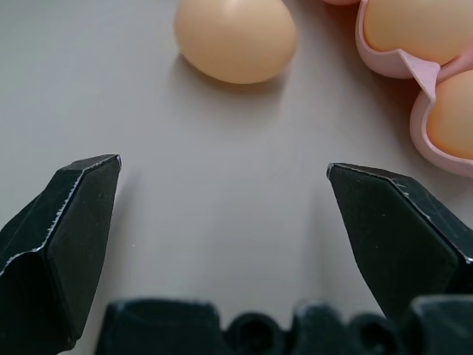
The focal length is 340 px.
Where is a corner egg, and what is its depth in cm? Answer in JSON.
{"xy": [455, 115], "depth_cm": 11.7}
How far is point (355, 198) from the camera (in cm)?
8.8
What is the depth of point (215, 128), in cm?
13.3
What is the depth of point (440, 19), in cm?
11.6
